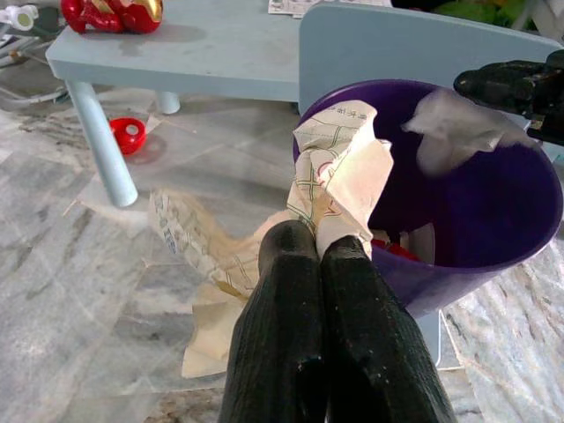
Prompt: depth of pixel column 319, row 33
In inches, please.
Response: About 21.2in

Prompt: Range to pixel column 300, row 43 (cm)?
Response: About 55.2cm

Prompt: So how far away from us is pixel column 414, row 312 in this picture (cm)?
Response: About 38.7cm

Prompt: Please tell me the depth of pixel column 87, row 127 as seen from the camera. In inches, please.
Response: About 33.2in

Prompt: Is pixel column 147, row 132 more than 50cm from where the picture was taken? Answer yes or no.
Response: Yes

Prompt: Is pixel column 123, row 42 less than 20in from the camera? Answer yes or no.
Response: No

